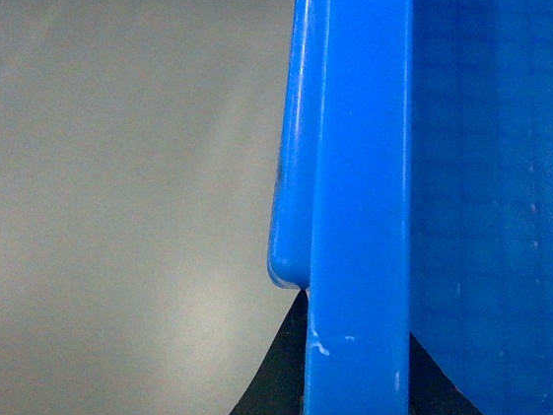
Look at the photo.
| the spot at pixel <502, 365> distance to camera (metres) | 0.191 |
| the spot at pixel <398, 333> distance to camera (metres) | 0.059 |
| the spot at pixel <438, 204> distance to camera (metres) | 0.217 |
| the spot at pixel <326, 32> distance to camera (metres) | 0.070 |
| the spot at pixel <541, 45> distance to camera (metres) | 0.227 |
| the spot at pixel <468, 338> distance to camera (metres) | 0.195 |
